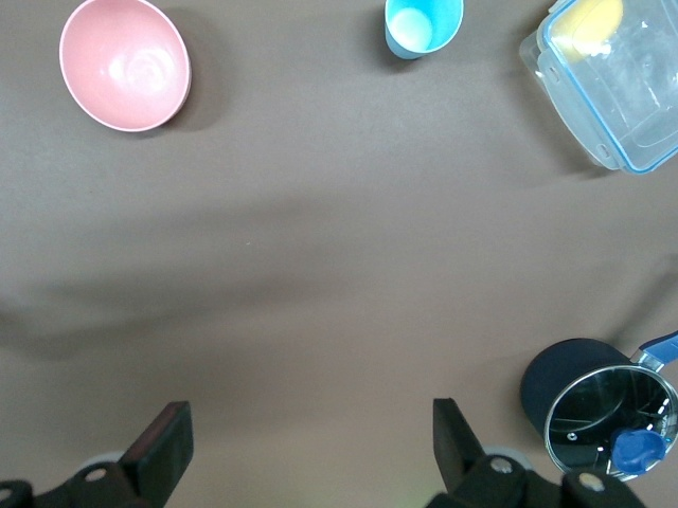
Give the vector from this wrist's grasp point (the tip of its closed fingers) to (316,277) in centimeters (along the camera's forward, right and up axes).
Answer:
(38.1, -2.3, 3.0)

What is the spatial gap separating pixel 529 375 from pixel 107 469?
58.1cm

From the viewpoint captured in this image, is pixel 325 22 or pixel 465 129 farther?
pixel 465 129

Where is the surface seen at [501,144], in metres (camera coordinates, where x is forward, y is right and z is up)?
(0.505, 0.198, 0.138)

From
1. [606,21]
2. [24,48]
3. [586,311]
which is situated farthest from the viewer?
[586,311]

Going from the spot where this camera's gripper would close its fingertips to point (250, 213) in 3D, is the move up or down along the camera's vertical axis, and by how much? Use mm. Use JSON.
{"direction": "up", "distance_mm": 114}

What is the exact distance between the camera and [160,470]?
4.81 inches

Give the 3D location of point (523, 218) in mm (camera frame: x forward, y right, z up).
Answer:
(528, 236, 48)

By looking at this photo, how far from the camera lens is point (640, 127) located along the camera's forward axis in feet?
1.45

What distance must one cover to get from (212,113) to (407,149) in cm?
24.1

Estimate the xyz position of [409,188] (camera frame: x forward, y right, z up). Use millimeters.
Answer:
(517, 86, 84)

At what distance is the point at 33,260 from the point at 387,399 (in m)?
0.52

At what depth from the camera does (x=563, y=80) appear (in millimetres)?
423

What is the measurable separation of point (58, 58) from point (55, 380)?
429 mm

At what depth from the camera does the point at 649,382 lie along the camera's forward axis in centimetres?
51.7

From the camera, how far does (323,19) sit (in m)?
0.47

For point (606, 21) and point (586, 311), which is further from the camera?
point (586, 311)

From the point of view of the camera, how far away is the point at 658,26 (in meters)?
0.42

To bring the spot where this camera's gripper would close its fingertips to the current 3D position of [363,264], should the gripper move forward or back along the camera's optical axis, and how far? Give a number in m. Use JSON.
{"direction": "forward", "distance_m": 0.377}

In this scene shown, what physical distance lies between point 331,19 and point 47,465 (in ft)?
2.45

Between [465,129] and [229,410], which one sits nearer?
[465,129]

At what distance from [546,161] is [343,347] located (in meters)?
0.36

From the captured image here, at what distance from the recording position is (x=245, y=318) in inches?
21.98

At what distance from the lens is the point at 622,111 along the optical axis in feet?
1.43

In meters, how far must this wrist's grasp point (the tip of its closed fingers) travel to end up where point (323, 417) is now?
0.47

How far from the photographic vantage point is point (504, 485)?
0.10 m

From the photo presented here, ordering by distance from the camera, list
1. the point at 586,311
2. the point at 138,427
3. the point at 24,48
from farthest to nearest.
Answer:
the point at 138,427, the point at 586,311, the point at 24,48
